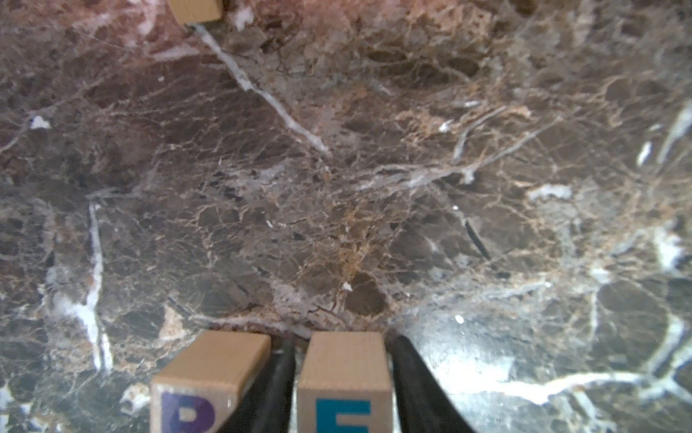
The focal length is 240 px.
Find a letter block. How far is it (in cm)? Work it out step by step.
Pixel: (344, 382)
Endpoints: (298, 382), (391, 382)
Apparent size = 391 - 298 = 93 px
Physical size: about 2.8 cm
Depth = focal length * physical size / apparent size = 240 * 2.8 / 93 = 7.2 cm
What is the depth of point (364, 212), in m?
0.098
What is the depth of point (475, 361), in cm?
9.7
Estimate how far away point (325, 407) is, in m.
0.071
